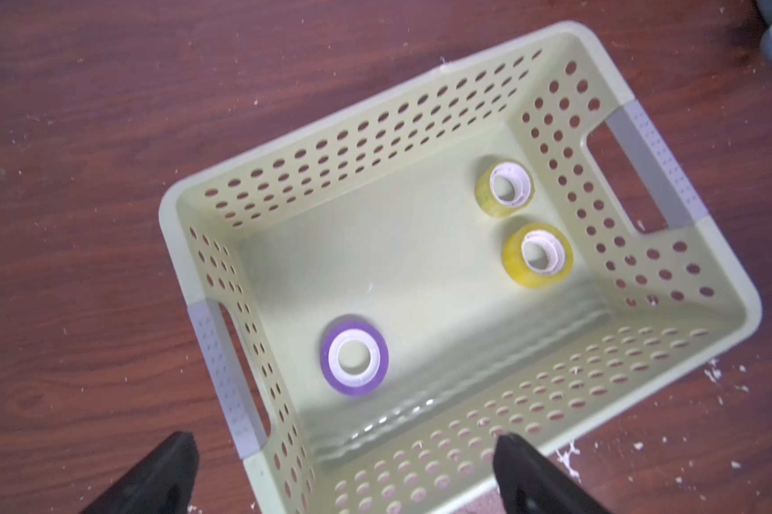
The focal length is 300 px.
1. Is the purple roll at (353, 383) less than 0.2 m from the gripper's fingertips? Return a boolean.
True
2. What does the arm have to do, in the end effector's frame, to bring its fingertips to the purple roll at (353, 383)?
0.005 m to the right, then 0.093 m down, then 0.107 m forward
